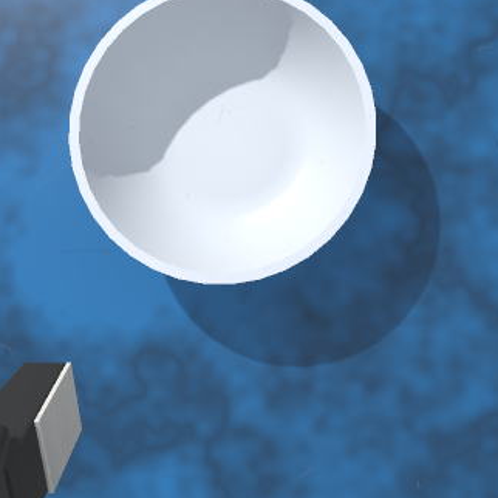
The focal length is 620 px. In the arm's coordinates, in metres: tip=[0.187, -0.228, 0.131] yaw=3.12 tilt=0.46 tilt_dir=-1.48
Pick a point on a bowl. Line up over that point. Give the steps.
Bowl: pixel (221, 132)
Where the gripper would land: (335, 342)
Gap right in the picture ≈ -0.036 m
Gap up in the picture ≈ 0.067 m
Picture right, in the arm's axes = (cos(yaw), sin(yaw)) = (cos(3.12), sin(3.12)) = (-1.000, 0.022)
Picture up, in the arm's axes = (-sin(yaw), cos(yaw)) = (-0.022, -1.000)
Move = gap right × picture right + gap up × picture up = -0.036 × (-1.000, 0.022) + 0.067 × (-0.022, -1.000) = (0.035, -0.068) m
Target = tip + move = (0.187, -0.228) + (0.035, -0.068) = (0.222, -0.296) m
Length of the move = √(0.035² + (-0.068)²) = 0.076 m
Lined up already (within 0.02 m)? 0.076 ≥ 0.02, so no
